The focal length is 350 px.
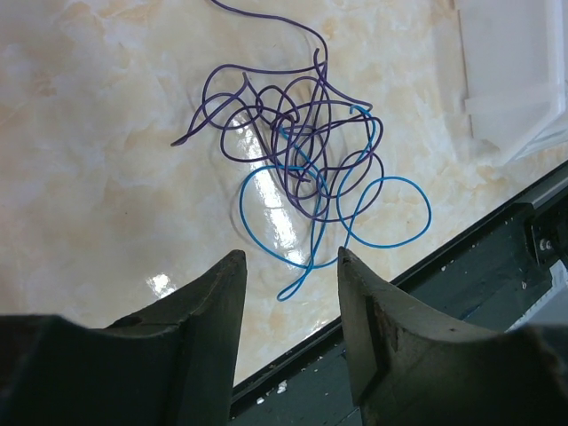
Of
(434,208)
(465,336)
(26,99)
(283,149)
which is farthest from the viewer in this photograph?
(434,208)

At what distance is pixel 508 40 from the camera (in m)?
0.273

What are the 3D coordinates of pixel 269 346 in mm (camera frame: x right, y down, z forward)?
(-14, 97, 253)

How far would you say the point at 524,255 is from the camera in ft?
1.252

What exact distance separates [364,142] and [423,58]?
9.6cm

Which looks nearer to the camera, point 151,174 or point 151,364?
point 151,364

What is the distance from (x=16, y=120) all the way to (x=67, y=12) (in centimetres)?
6.2

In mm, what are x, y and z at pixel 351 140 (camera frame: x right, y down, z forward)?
(49, -56, 267)

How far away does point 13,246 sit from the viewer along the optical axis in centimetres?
17.8

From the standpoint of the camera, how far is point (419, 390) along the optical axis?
0.190 ft

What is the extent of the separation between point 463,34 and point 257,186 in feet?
0.780

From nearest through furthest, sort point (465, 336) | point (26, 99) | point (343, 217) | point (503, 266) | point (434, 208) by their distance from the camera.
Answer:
point (465, 336)
point (26, 99)
point (343, 217)
point (434, 208)
point (503, 266)

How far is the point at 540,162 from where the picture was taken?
1.265ft

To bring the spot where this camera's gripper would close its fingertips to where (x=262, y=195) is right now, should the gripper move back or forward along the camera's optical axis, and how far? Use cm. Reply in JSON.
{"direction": "forward", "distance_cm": 8.9}

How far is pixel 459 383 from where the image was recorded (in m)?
0.048

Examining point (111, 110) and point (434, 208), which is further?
point (434, 208)

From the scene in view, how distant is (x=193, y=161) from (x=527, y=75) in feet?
0.849

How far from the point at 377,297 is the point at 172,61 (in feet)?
0.601

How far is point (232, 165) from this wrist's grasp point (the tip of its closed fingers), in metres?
0.100

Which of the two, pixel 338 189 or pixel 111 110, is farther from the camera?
pixel 338 189

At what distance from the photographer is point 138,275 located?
20.7 centimetres

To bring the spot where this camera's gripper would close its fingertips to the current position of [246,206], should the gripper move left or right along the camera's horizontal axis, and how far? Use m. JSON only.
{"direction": "left", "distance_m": 0.029}

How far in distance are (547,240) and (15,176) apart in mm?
481

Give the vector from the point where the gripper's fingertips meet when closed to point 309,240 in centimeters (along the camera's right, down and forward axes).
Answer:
(1.5, 0.1, 11.0)

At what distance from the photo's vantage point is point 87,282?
0.195 m

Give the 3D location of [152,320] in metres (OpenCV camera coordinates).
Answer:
(-0.029, 0.023, 0.075)

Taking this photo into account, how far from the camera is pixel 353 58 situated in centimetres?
26.0
